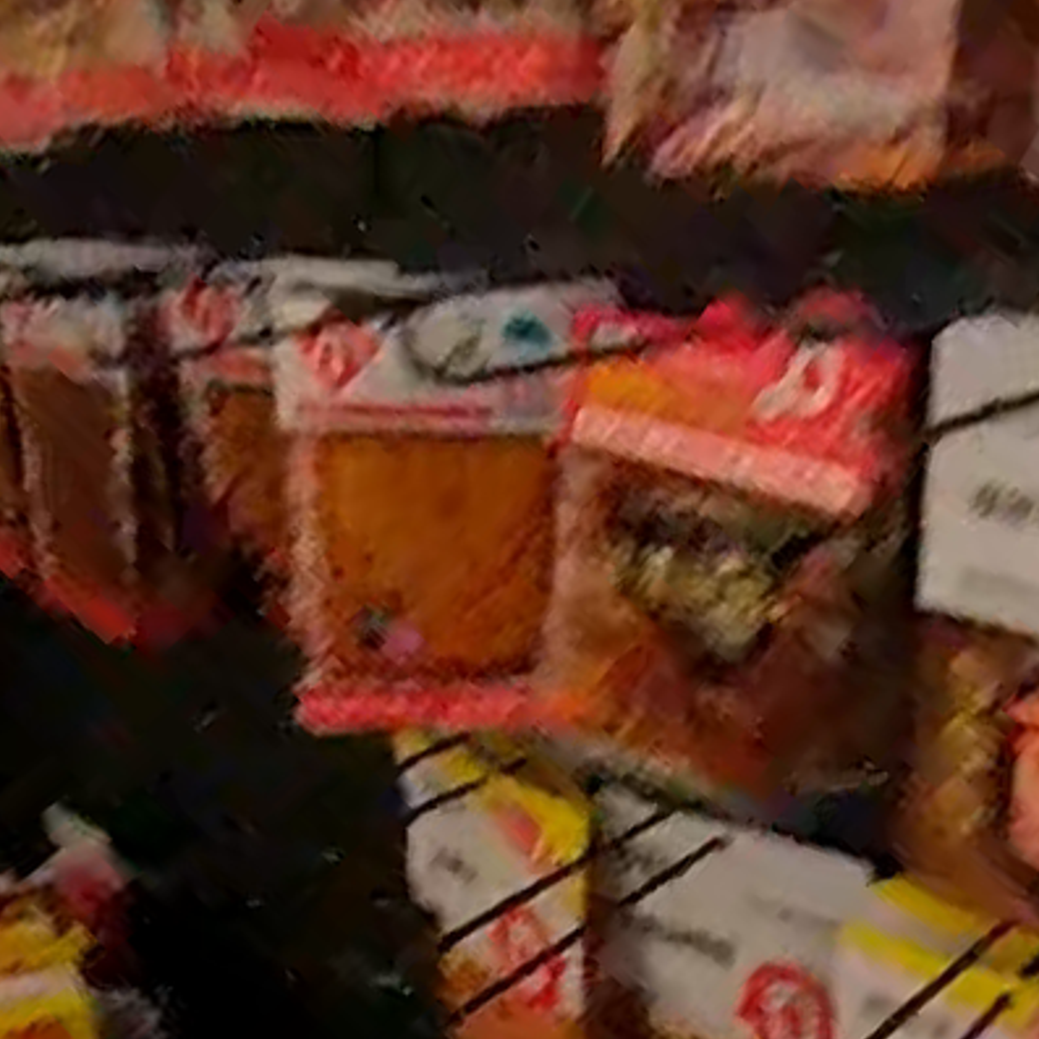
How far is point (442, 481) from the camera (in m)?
0.793
